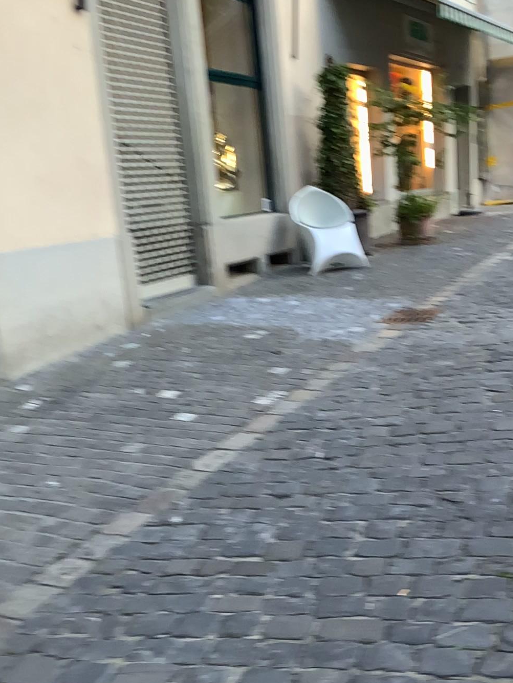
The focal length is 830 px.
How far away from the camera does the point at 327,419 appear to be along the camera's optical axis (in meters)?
3.92

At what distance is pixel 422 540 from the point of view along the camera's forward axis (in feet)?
8.52

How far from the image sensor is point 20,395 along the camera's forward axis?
189 inches

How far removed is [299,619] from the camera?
229 cm

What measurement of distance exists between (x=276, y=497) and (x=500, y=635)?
123 cm

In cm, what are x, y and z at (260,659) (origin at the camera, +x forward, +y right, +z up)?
(214, 1, -82)

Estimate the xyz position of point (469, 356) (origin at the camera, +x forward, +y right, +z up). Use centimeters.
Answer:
(459, 118, -8)

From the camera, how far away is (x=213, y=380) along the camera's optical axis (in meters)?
4.78

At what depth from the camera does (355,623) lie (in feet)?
7.27

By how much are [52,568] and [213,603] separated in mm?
690

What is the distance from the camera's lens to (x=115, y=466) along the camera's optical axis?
3682mm

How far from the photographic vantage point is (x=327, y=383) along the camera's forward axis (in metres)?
4.48

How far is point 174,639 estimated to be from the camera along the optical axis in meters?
2.31

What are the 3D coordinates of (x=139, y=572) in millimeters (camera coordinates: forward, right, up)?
(2739, -386, -760)
